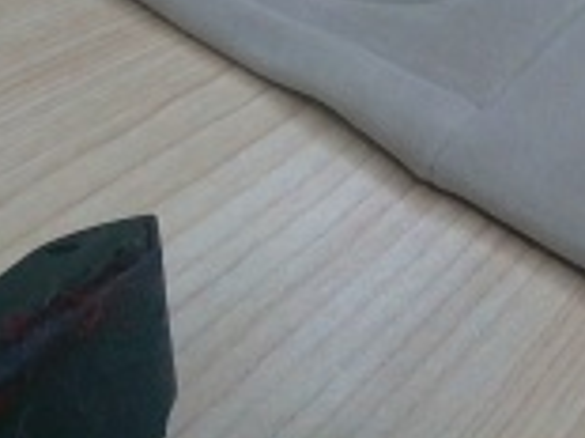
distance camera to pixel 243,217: 15cm.
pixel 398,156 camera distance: 16cm.
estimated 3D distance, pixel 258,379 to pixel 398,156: 5cm.
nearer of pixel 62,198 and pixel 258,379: Pixel 258,379.
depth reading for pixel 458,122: 16cm.
